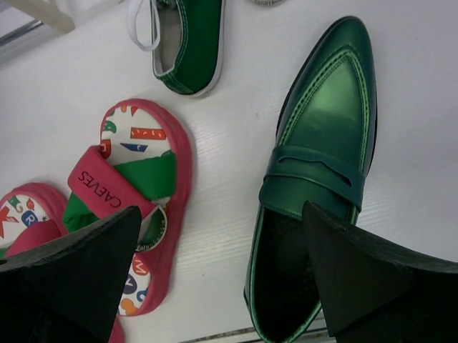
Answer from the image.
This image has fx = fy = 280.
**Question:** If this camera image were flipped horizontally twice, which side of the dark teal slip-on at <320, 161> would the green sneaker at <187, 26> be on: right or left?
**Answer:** left

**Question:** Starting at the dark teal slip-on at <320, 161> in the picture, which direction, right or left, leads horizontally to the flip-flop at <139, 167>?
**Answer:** left

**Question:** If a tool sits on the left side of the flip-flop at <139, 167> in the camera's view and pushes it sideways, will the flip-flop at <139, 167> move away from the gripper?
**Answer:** no

